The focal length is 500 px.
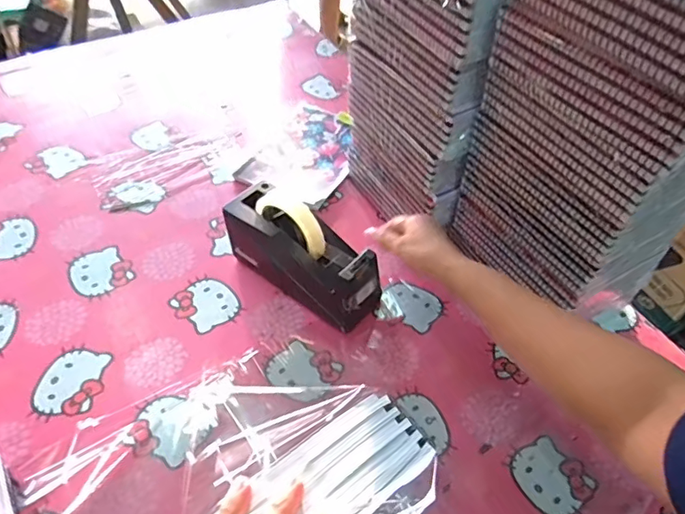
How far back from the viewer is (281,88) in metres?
0.961

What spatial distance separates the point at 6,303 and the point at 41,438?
0.663ft

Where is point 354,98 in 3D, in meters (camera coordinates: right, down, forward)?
(0.017, -0.208, 0.684)

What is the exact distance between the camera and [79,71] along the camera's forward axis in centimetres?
98.3

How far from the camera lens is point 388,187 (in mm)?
695

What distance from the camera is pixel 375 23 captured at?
1.910 feet

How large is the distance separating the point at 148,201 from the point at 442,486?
0.570m

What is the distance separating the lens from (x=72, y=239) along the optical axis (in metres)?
0.716

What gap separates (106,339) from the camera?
0.607 metres

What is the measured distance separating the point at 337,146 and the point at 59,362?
51.2 cm

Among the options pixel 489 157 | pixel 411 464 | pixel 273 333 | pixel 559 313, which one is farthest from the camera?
pixel 273 333

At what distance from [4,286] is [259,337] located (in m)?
0.336

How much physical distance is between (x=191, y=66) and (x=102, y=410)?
705 mm

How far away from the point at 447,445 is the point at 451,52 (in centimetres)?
39.8

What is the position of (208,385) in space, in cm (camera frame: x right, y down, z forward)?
(-15.1, 14.8, 56.6)

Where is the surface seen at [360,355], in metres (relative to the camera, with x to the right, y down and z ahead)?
(0.023, 0.120, 0.596)

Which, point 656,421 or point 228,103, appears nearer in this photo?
point 656,421

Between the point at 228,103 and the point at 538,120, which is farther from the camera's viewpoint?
the point at 228,103

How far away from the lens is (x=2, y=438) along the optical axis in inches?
20.78

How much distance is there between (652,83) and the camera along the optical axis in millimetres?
355

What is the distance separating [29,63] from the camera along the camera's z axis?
1.015 m

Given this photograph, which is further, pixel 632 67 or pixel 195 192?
pixel 195 192

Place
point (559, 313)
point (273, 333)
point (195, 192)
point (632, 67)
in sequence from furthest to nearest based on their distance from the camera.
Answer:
point (195, 192)
point (273, 333)
point (559, 313)
point (632, 67)
